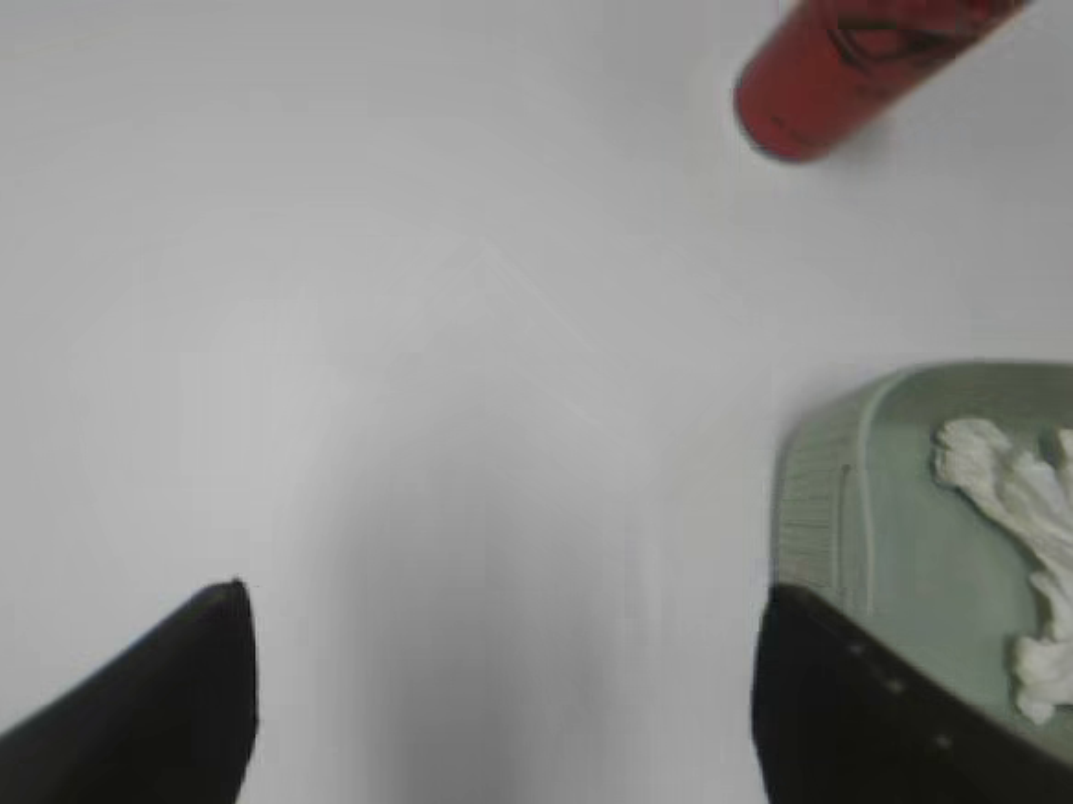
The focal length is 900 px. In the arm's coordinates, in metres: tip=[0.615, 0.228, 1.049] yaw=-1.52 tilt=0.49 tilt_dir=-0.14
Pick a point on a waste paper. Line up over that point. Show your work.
Waste paper: at (1018, 524)
Going straight down, the gripper lands at: (425, 553)
Error right in the picture ≈ 0.279 m
Error up in the picture ≈ 0.016 m
Picture right, in the arm's axes = (cos(yaw), sin(yaw)) = (cos(-1.52), sin(-1.52)) = (0.051, -0.999)
Picture up, in the arm's axes = (-sin(yaw), cos(yaw)) = (0.999, 0.051)
Move = error right × picture right + error up × picture up = 0.279 × (0.051, -0.999) + 0.016 × (0.999, 0.051) = (0.030, -0.278) m
Target = tip + move = (0.615, 0.228) + (0.030, -0.278) = (0.645, -0.050) m
Length of the move = √(0.030² + (-0.278)²) = 0.280 m
Lined up already (within 0.02 m)? 0.280 ≥ 0.02, so no
